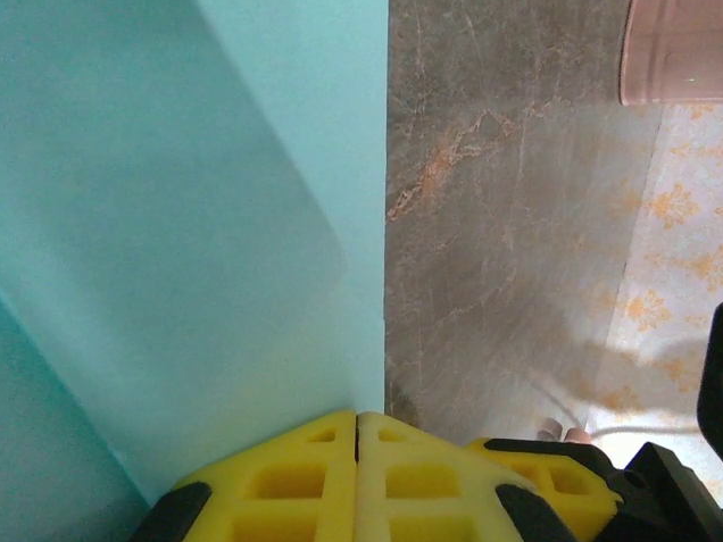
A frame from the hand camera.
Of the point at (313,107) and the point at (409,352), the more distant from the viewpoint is the point at (409,352).
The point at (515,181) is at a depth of 157 mm.
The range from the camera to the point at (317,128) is 69 mm.
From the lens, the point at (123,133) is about 46 mm away.
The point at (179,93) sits 50 mm from the camera.
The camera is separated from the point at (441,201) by 114 mm.
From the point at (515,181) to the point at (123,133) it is 137 mm.
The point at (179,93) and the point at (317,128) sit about 24 mm from each other.
